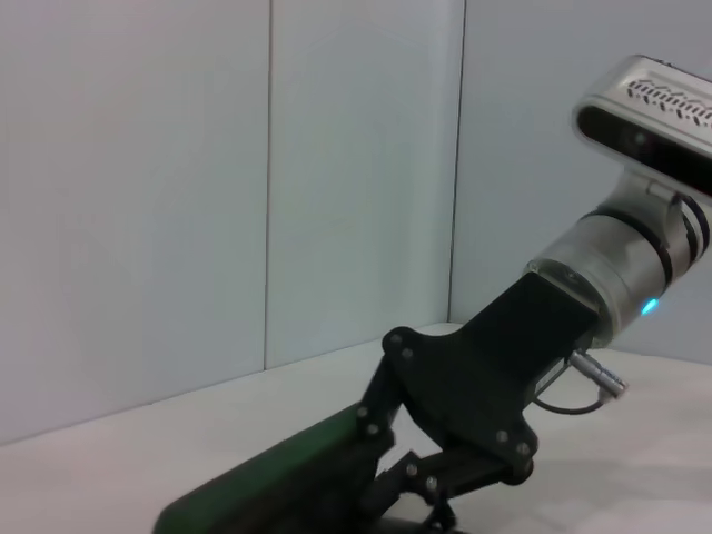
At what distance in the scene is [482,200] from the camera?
0.950 meters

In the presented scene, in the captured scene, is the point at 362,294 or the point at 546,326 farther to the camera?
the point at 362,294

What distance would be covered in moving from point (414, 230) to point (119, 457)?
519 mm

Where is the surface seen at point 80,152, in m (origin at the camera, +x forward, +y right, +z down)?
(0.499, -0.196, -0.086)

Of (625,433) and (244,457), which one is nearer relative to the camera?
(244,457)

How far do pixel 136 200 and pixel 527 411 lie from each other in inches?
14.95

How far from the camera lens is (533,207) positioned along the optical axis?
90.9cm

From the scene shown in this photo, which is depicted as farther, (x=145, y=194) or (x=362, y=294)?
(x=362, y=294)

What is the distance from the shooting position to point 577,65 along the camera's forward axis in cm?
85.9

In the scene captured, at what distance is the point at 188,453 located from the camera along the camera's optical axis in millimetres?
483

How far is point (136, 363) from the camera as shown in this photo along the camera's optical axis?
1.834 ft

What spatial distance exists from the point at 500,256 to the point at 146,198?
1.781 ft

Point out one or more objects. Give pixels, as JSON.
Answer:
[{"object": "case", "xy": [278, 477]}]

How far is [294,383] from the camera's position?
2.135 ft

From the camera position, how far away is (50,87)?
475mm

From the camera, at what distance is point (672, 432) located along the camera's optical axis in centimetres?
57.1

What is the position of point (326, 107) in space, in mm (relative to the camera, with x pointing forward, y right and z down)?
(717, -23, -173)

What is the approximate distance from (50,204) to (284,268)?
255mm
